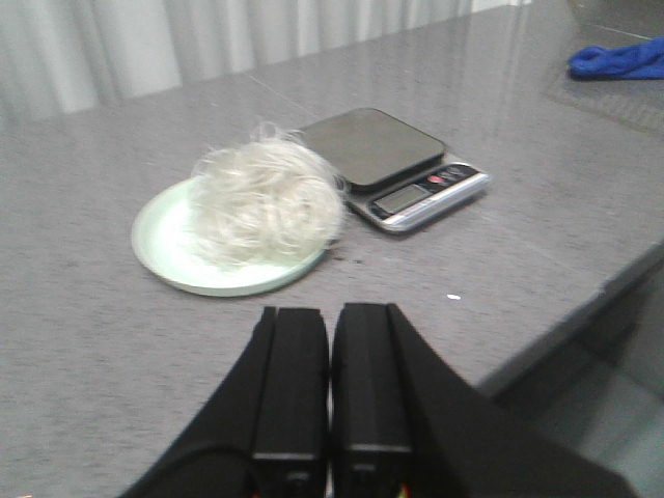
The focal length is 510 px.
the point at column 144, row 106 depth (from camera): 74.0 cm.
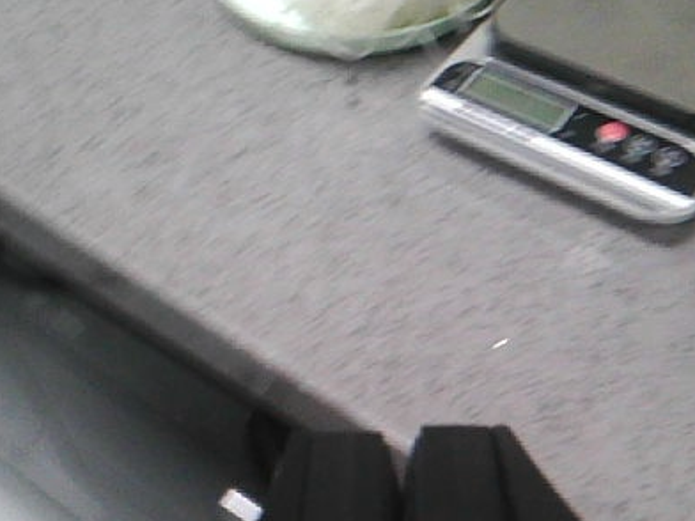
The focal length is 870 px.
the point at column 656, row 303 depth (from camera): 37.8 cm.
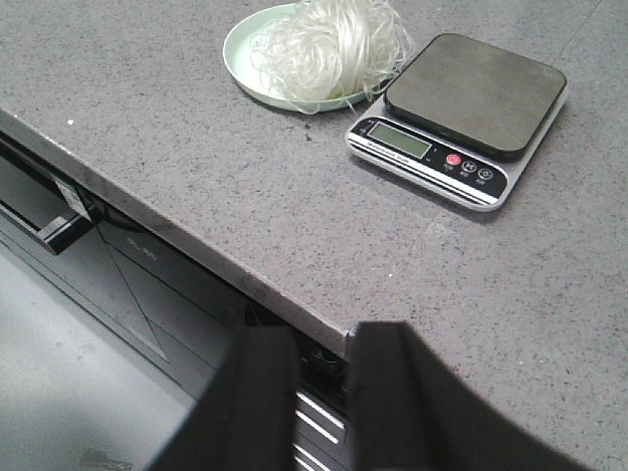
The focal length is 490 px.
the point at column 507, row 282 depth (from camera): 37.7 cm.
